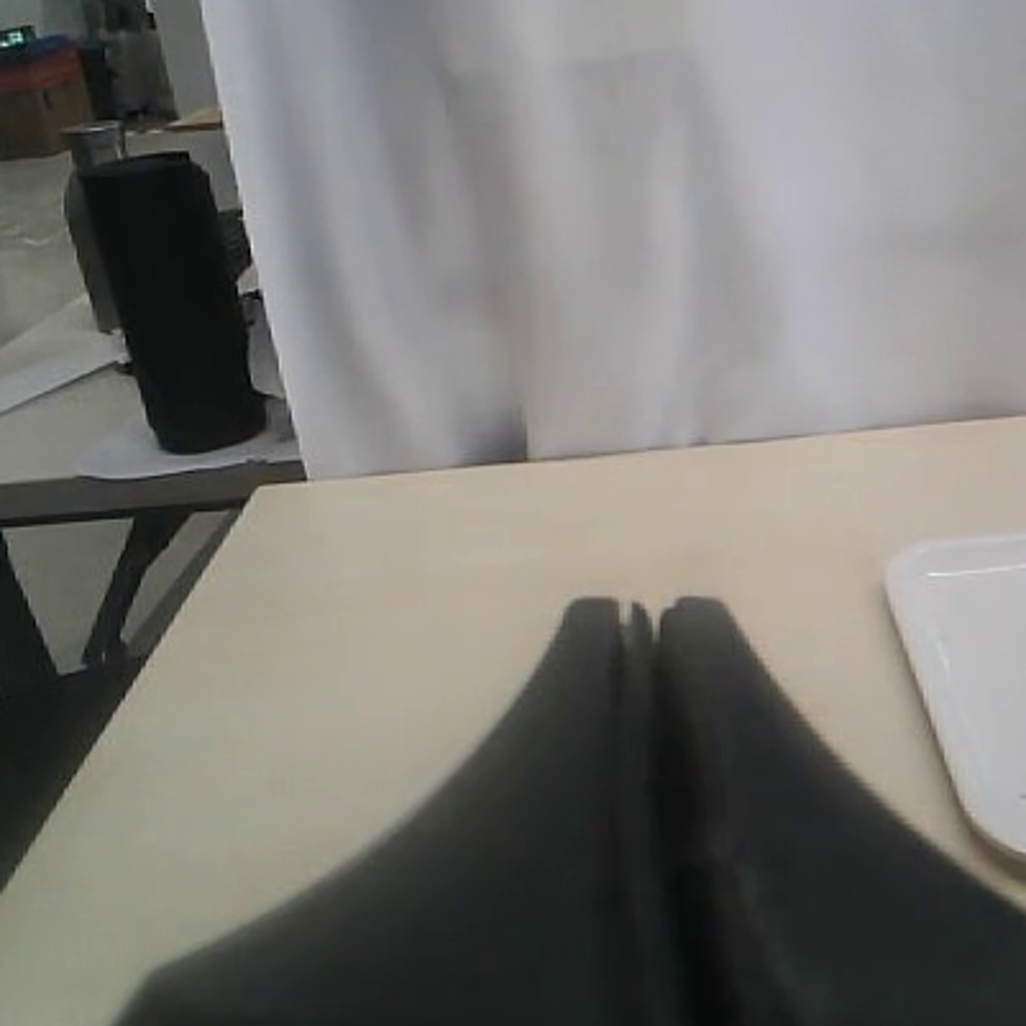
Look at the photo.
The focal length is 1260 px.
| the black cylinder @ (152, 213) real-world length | 19.9 cm |
